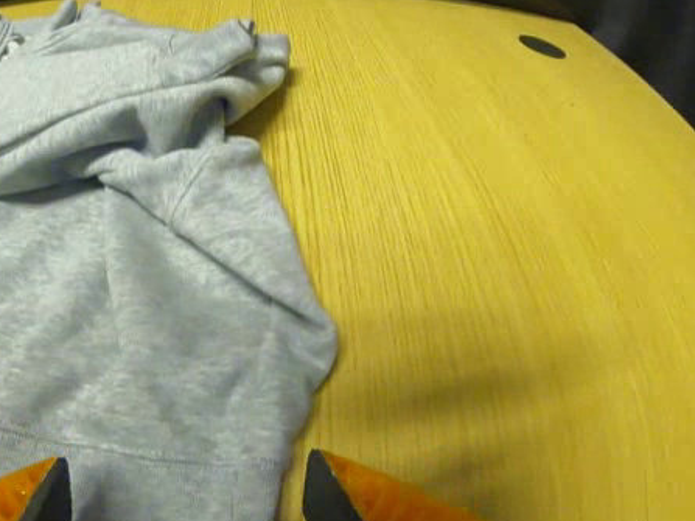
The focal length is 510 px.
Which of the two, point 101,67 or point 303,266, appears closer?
point 303,266

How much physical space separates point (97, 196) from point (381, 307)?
0.15m

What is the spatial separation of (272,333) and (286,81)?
0.792ft

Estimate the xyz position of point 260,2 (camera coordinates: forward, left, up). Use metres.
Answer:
(0.476, 0.072, 0.318)

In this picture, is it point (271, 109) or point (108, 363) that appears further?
point (271, 109)

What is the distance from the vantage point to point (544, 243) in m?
0.27

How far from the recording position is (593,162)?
0.34m

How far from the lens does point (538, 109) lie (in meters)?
0.38

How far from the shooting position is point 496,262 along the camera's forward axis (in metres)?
0.25

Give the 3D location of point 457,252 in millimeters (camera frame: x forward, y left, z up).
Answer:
(249, -57, 4)

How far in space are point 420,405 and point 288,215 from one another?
0.12m

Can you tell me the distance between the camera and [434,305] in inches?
8.82

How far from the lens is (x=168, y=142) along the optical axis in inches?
8.87

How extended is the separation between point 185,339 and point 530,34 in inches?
22.41

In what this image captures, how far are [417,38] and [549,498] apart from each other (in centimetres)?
44.3

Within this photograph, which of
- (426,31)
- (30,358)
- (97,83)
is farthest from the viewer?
(426,31)

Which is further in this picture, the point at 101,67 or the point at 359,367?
the point at 101,67

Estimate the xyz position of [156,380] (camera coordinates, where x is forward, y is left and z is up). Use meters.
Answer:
(0.160, 0.064, -0.048)

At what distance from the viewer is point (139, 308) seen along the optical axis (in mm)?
174

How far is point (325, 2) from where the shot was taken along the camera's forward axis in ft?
1.63

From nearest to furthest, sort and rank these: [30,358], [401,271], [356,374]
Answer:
1. [30,358]
2. [356,374]
3. [401,271]

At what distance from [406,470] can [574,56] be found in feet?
1.77

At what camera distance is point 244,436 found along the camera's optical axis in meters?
0.16
